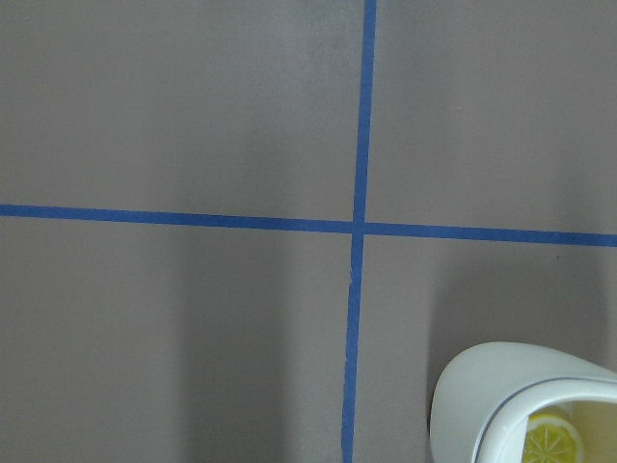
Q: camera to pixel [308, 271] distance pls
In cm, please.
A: Approximately 37.3 cm
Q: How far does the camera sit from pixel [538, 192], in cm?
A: Approximately 36.7 cm
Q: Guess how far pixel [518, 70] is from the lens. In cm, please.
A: Approximately 37.0 cm
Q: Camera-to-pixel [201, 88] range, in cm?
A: Approximately 38.1 cm
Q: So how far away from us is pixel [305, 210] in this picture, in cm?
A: Approximately 37.5 cm
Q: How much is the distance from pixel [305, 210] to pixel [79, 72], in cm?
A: Approximately 23.1 cm
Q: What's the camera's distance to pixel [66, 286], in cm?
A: Approximately 38.2 cm
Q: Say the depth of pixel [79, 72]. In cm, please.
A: Approximately 38.7 cm
